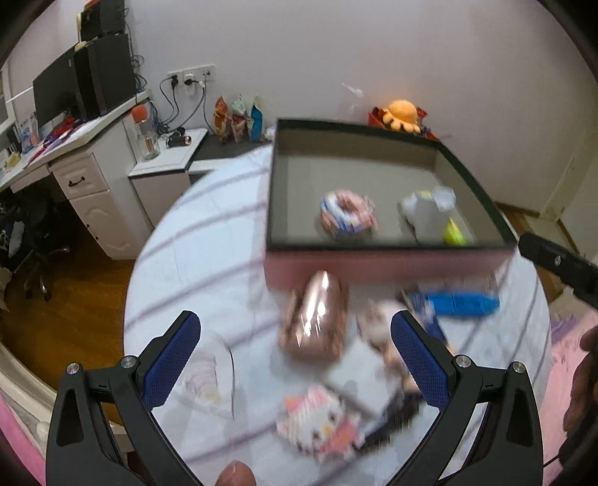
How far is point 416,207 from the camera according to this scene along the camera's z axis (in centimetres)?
21.3

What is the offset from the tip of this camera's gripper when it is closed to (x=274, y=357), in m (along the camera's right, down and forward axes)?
(-0.014, 0.049, 0.029)

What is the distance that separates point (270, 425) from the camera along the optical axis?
0.126 m

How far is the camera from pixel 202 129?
103.6 cm

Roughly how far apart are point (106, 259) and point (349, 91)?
1.567 metres

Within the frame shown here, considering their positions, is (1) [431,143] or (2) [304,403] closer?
(2) [304,403]

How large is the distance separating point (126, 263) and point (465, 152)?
87.47 inches

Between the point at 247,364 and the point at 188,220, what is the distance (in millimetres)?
170

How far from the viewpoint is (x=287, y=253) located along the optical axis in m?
0.163

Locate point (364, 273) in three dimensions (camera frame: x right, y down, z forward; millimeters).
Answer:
(59, 22, 185)

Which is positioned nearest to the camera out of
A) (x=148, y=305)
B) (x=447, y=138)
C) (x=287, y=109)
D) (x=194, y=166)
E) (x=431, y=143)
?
(x=148, y=305)

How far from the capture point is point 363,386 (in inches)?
5.11

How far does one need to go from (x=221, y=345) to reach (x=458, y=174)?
1.251 feet

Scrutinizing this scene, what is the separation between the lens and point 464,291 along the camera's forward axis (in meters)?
0.199

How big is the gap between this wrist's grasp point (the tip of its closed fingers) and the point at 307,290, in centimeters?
3.2

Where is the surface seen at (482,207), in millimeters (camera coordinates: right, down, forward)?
(258, -52, 233)

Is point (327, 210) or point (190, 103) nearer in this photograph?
point (327, 210)

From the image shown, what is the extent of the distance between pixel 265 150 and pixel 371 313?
0.977 feet

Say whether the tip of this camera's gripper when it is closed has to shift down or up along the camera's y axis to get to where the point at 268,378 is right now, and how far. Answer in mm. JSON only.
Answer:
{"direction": "down", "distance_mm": 63}

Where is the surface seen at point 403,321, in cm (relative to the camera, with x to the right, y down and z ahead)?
(5.1, 3.5, 9.4)

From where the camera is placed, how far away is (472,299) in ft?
0.590

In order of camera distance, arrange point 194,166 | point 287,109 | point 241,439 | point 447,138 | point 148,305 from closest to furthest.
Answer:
1. point 241,439
2. point 148,305
3. point 194,166
4. point 287,109
5. point 447,138

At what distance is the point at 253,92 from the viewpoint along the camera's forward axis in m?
0.924

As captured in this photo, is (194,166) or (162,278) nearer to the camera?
(162,278)

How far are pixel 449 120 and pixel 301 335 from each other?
149.0 centimetres

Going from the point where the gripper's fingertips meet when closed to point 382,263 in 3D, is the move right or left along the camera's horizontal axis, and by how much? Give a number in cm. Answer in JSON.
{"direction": "right", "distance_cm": 7.1}

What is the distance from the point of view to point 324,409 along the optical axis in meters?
0.117
